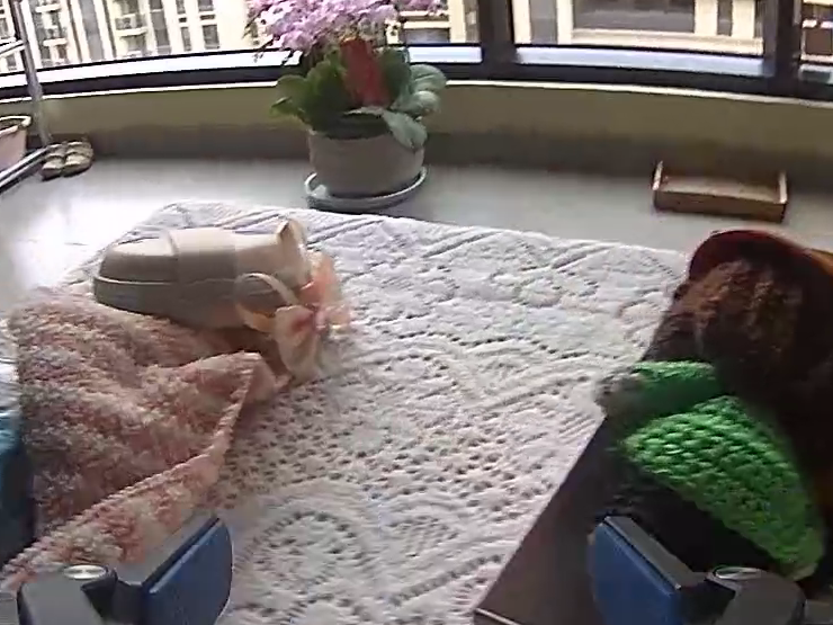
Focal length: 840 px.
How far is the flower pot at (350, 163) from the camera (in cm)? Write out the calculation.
Real size ≈ 24.4 cm
Opposite edges: (312, 164), (422, 164)
Size in pixels = 422 − 312 = 110 px
Depth = focal length × real size / size in pixels = 840 × 24.4 / 110 = 186.3 cm
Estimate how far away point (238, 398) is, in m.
0.310
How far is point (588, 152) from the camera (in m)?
1.907
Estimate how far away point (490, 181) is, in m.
1.882
